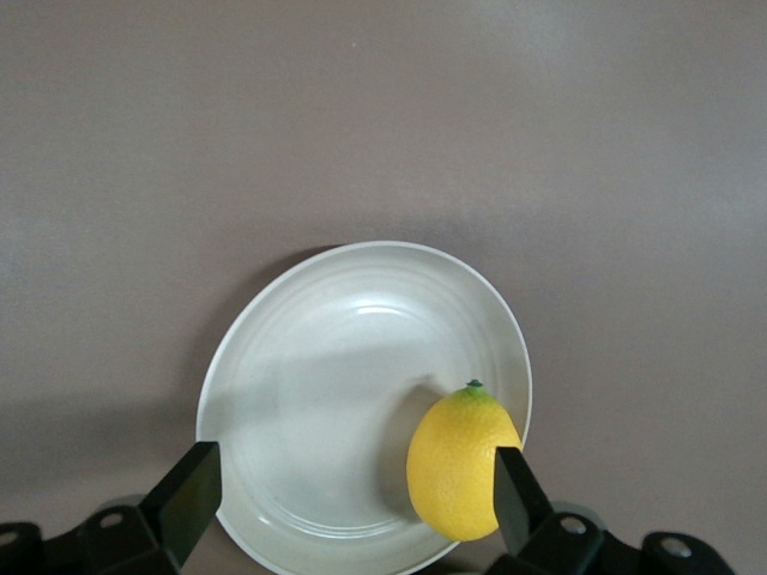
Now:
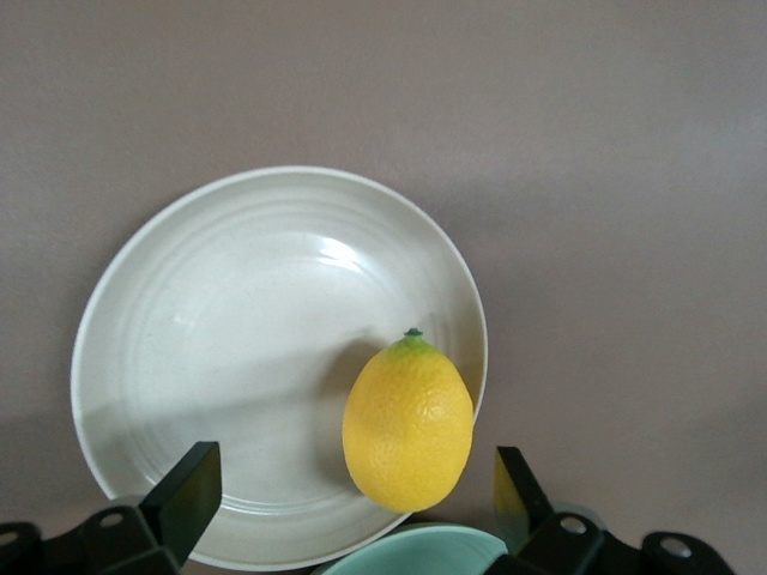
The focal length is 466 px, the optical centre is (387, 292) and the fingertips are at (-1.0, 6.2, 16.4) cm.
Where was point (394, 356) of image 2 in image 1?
[460, 404]
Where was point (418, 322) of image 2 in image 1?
[471, 368]
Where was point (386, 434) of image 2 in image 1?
[453, 472]
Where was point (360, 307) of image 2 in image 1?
[423, 356]
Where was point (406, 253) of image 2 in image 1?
[465, 310]
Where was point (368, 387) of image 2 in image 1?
[436, 430]
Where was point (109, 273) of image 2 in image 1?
[234, 327]
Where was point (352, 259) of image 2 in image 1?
[419, 314]
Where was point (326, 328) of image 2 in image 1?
[394, 375]
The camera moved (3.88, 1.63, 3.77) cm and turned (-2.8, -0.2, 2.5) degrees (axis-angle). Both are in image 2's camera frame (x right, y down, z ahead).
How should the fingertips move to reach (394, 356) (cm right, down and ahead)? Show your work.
In image 1: (460, 404)
Lens distortion: small
With the camera's turn undone = (460, 404) rotated by (2.8, 0.2, -2.5) degrees = (465, 377)
Parallax in x = 465 − 394 = 71 px
Pixels from centre = 465 − 387 = 78 px
Depth = (focal length × move right − pixels from centre × move ahead) ÷ parallax = (466 × 3.88 − 78 × 3.77) ÷ 71 = (1808.08 − 294.06) ÷ 71 = 1514.02 ÷ 71 = 21.3 cm
Right of the camera = (x − centre x) × depth ÷ focal length = (394 − 387) × 21.3 ÷ 466 = 0.3 cm
Down from the camera = (y − centre y) × depth ÷ focal length = (356 − 292) × 21.3 ÷ 466 = 2.9 cm
Offset = (right, down, depth) − fingertips = (0.3, 2.9, 21.3) − (-1.0, 6.2, 16.4) = (1.3, -3.3, 4.9) cm
If I closed now, would that point be between the fingertips? no
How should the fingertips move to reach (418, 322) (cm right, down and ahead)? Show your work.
In image 1: (471, 368)
Lens distortion: small
With the camera's turn undone = (471, 368) rotated by (2.8, 0.2, -2.5) degrees = (475, 341)
Parallax in x = 475 − 418 = 57 px
Pixels from centre = 475 − 387 = 88 px
Depth = (focal length × move right − pixels from centre × move ahead) ÷ parallax = (466 × 3.88 − 88 × 3.77) ÷ 57 = (1808.08 − 331.76) ÷ 57 = 1476.32 ÷ 57 = 25.9 cm
Right of the camera = (x − centre x) × depth ÷ focal length = (418 − 387) × 25.9 ÷ 466 = 1.7 cm
Down from the camera = (y − centre y) × depth ÷ focal length = (322 − 292) × 25.9 ÷ 466 = 1.7 cm
Offset = (right, down, depth) − fingertips = (1.7, 1.7, 25.9) − (-1.0, 6.2, 16.4) = (2.7, -4.5, 9.5) cm
If I closed now, would that point be between the fingertips? no
